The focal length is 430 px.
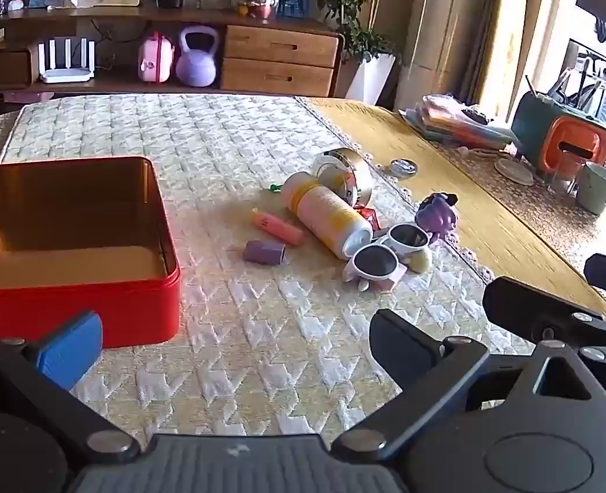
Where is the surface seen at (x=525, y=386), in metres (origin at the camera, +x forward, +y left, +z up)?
(0.074, -0.044, -0.028)

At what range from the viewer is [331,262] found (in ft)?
1.389

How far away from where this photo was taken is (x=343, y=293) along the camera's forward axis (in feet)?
1.286

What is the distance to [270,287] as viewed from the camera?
0.378 meters

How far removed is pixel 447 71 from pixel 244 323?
1908 mm

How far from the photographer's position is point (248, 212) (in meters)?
0.469

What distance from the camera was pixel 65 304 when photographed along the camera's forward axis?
0.808 feet

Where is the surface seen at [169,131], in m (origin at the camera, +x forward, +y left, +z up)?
(0.597, 0.194, 0.169)

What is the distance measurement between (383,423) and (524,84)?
2111 millimetres

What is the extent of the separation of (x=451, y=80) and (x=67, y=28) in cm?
179.3

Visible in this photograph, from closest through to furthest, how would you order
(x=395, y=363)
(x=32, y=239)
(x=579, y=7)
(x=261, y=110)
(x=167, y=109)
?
(x=395, y=363) < (x=32, y=239) < (x=167, y=109) < (x=261, y=110) < (x=579, y=7)

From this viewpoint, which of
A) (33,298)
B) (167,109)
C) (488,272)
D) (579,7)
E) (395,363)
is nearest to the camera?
(395,363)

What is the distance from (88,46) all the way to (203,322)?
5.856 ft

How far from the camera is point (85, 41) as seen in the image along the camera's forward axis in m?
1.597

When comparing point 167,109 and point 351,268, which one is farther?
point 167,109

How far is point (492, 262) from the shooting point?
48.4cm

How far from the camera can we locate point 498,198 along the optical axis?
64.5 centimetres

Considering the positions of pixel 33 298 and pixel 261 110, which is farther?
pixel 261 110

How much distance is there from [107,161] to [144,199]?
0.056 metres

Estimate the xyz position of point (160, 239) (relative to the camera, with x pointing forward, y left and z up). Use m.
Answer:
(0.373, 0.127, 0.006)

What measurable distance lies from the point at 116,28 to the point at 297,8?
88.9 cm

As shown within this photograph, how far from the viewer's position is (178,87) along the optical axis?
1685 millimetres

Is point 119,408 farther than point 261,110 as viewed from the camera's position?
No
